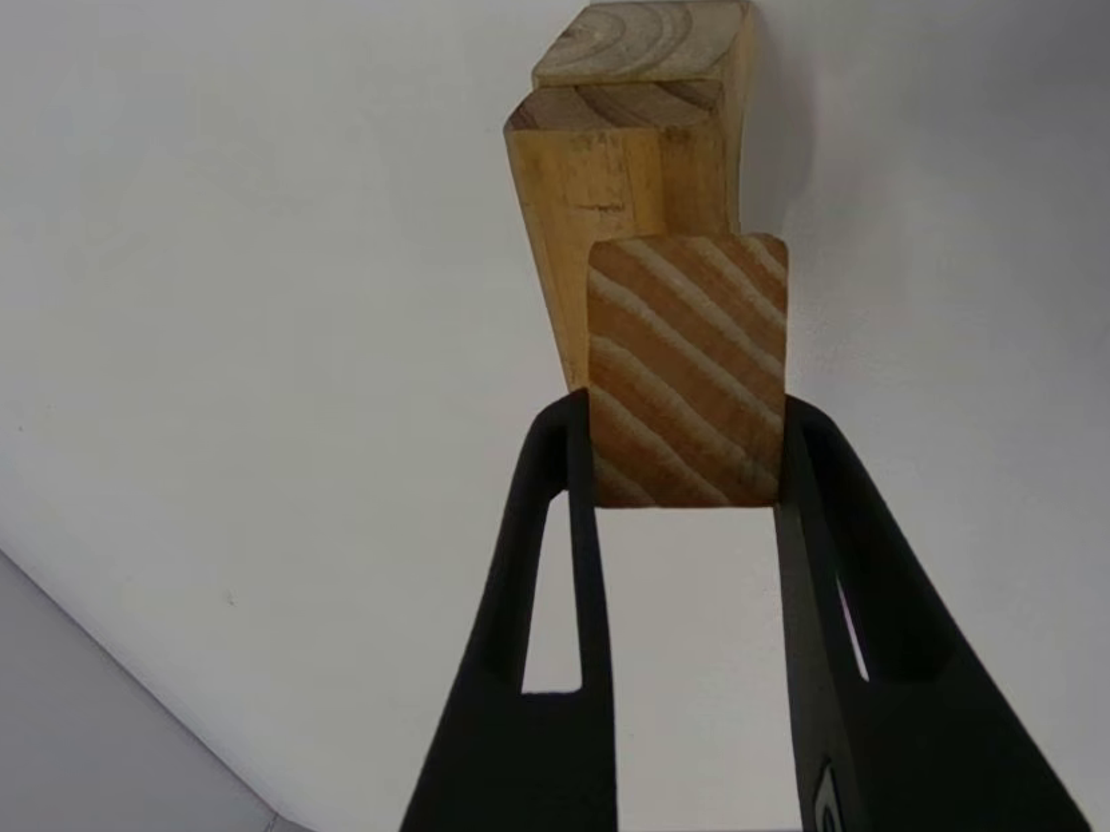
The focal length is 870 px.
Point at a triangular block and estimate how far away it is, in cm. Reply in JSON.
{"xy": [685, 367], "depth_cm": 10.7}
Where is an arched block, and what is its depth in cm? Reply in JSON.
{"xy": [646, 46], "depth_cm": 13.0}
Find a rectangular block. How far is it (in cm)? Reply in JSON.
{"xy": [593, 191], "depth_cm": 12.1}
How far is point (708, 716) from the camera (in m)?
0.327
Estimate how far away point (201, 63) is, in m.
0.182
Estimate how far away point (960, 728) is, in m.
0.074
